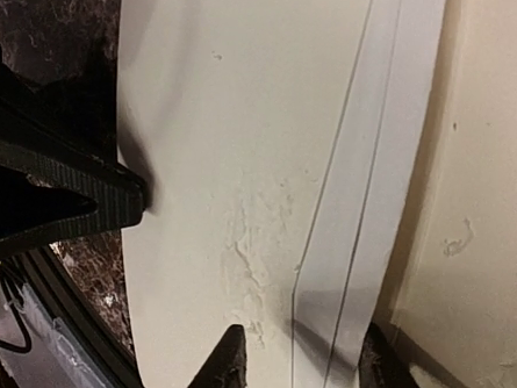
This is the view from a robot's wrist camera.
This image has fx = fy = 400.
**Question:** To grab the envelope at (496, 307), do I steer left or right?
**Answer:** Right.

